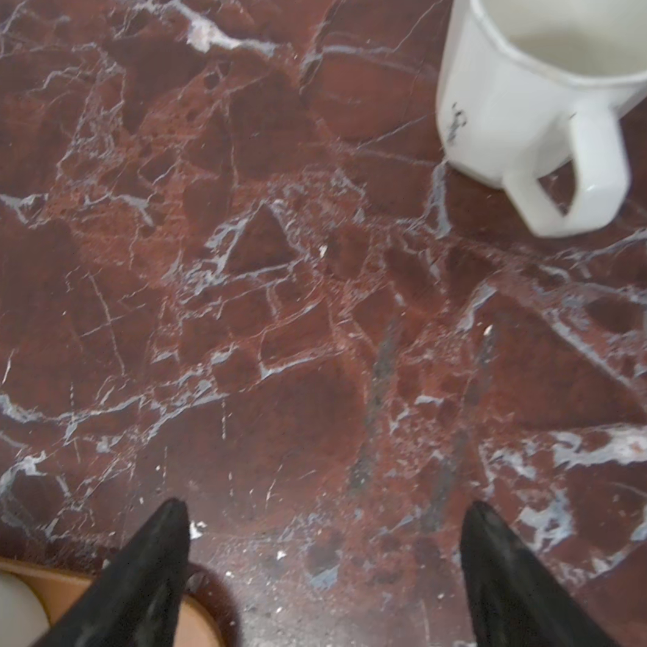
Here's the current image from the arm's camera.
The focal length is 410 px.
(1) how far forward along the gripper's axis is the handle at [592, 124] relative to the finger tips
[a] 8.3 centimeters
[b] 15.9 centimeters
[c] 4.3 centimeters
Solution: [a] 8.3 centimeters
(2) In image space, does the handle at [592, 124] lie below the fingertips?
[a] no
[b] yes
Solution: [a] no
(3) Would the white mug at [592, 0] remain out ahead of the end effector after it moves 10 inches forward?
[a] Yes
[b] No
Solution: [b] No
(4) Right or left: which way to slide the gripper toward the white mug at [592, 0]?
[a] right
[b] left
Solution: [a] right
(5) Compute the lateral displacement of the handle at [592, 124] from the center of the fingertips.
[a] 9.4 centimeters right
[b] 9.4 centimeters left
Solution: [a] 9.4 centimeters right
